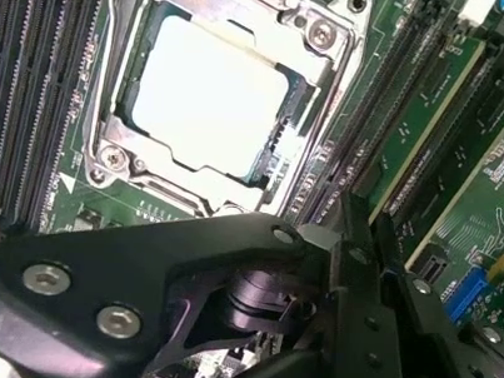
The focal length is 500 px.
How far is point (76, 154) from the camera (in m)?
0.177
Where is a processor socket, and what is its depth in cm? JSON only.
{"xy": [228, 74], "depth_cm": 15.5}
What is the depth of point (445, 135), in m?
0.164
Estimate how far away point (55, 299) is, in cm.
6.8
